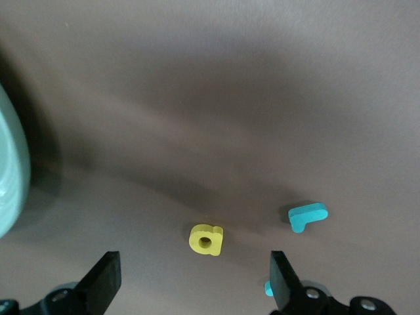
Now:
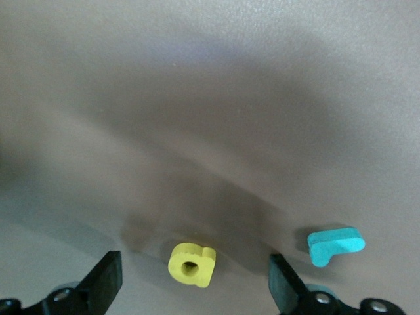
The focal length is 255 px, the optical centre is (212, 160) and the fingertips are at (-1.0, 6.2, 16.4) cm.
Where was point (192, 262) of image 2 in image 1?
[206, 237]
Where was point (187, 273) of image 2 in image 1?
[203, 246]
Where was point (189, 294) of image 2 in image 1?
[206, 262]
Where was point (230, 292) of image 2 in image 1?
[236, 257]
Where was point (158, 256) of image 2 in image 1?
[181, 235]
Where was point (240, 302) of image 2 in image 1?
[244, 264]
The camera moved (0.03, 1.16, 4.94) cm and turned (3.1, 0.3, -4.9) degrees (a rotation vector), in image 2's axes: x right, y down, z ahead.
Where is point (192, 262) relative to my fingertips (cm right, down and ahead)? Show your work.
Same point in image 1: (206, 237)
Lens distortion: small
Without the rotation = (206, 237) rotated by (-3.1, -0.3, 4.9) degrees = (197, 251)
Shift in y = 251 − 262 = -11 px
Pixels from centre = 251 − 160 = 91 px
Depth = (focal length × move down − pixels from centre × move ahead) ÷ shift = (255 × 1.16 − 91 × 4.94) ÷ (-11) = (295.8 − 449.54) ÷ (-11) = -153.74 ÷ (-11) = 14.0 cm
Right of the camera = (x − centre x) × depth ÷ focal length = (192 − 212) × 14.0 ÷ 255 = -1.1 cm
Down from the camera = (y − centre y) × depth ÷ focal length = (262 − 160) × 14.0 ÷ 255 = 5.6 cm
From the fingertips = (right, down, depth) − fingertips = (-1.1, 5.6, 14.0) − (-1.0, 6.2, 16.4) = (-0.1, -0.6, -2.4) cm
If I closed now, would that point be between the fingertips? yes
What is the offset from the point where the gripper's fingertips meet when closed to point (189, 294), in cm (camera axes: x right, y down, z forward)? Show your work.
Same point in image 1: (206, 262)
Lens distortion: small
Without the rotation = (206, 262) rotated by (-3.1, -0.3, 4.9) degrees = (195, 277)
Shift in y = 277 − 294 = -17 px
Pixels from centre = 277 − 160 = 117 px
Depth = (focal length × move down − pixels from centre × move ahead) ÷ shift = (255 × 1.16 − 117 × 4.94) ÷ (-17) = (295.8 − 577.98) ÷ (-17) = -282.18 ÷ (-17) = 16.6 cm
Right of the camera = (x − centre x) × depth ÷ focal length = (189 − 212) × 16.6 ÷ 255 = -1.5 cm
Down from the camera = (y − centre y) × depth ÷ focal length = (294 − 160) × 16.6 ÷ 255 = 8.7 cm
From the fingertips = (right, down, depth) − fingertips = (-1.5, 8.7, 16.6) − (-1.0, 6.2, 16.4) = (-0.5, 2.5, 0.2) cm
If I closed now, would that point be between the fingertips? no
